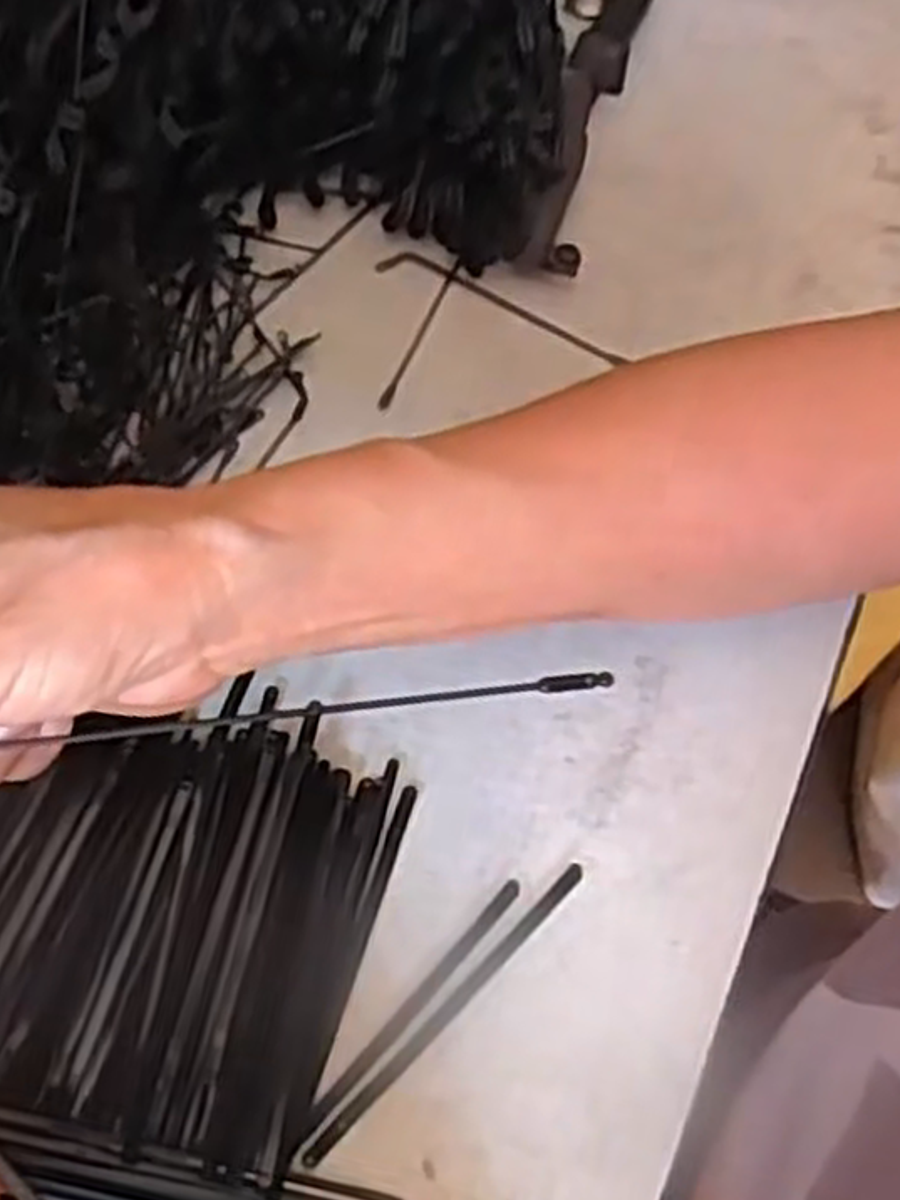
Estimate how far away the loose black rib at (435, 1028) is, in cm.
31.3
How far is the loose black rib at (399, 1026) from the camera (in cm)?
31.3
